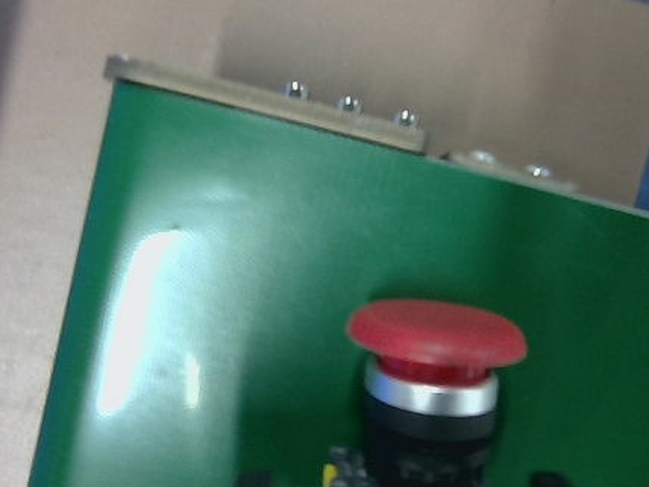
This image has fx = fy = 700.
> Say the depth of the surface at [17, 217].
Roughly 24.7 cm
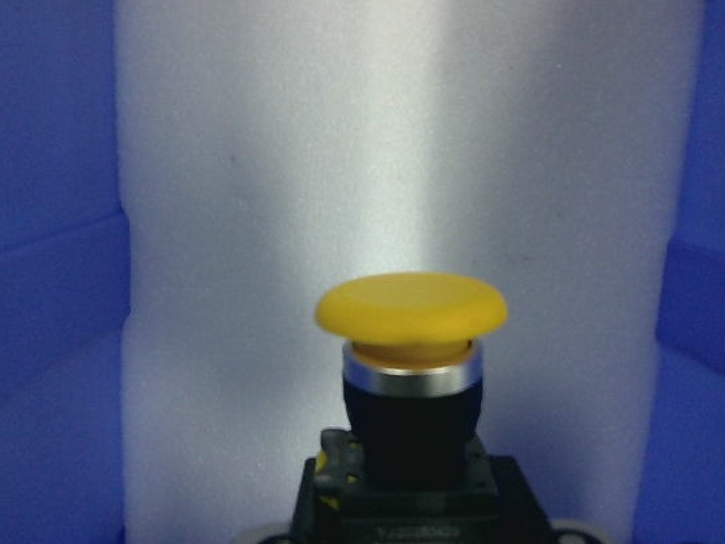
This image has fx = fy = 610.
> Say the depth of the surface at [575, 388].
Roughly 20.5 cm
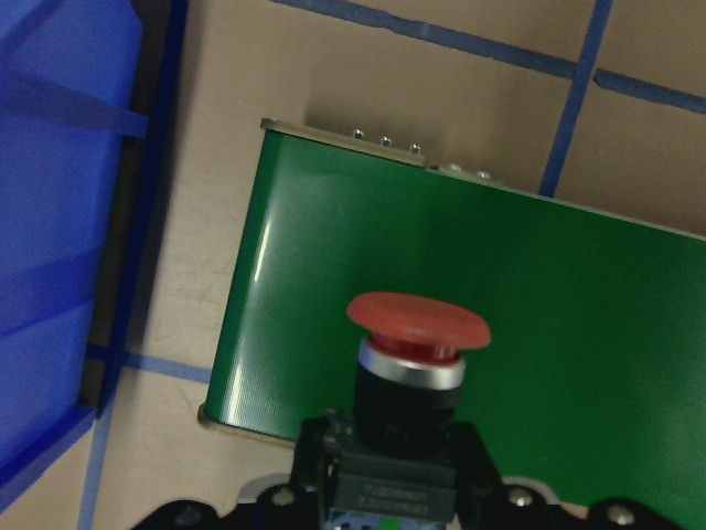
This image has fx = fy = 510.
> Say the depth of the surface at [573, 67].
Roughly 30.5 cm
